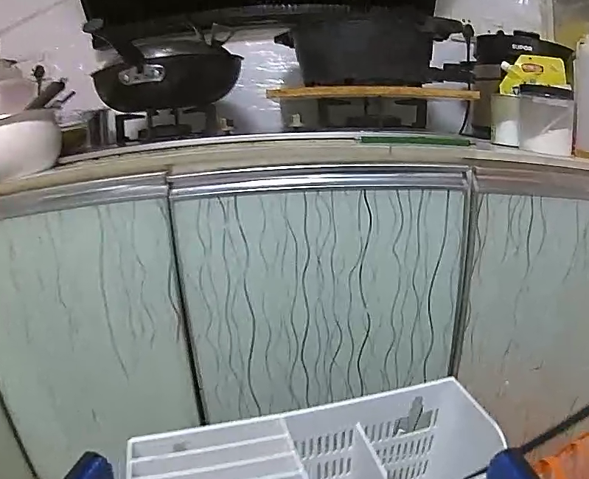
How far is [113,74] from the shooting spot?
2.851 feet

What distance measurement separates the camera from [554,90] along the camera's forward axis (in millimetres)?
731

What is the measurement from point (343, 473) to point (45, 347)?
0.730 meters

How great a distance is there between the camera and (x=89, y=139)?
3.463ft

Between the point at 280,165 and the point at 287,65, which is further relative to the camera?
the point at 287,65

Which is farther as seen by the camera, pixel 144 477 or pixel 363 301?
pixel 363 301

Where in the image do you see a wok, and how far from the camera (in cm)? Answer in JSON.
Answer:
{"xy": [165, 74], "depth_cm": 87.8}

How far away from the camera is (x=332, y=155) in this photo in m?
0.727

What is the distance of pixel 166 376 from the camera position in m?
0.823

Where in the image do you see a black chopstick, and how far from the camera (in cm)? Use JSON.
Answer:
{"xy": [556, 429], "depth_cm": 77.6}

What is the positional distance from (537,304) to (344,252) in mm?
365

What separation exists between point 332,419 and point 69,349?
68.6 centimetres

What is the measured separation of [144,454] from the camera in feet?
0.938

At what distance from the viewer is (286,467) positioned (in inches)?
10.76

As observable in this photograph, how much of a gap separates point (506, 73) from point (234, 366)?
0.886 metres

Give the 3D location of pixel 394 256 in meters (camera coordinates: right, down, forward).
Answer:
(0.170, 0.026, 0.769)

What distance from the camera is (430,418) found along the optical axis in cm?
35.4

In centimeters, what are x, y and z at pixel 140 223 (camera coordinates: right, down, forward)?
(-25.9, -3.4, 74.3)

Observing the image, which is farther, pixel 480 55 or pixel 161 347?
pixel 480 55
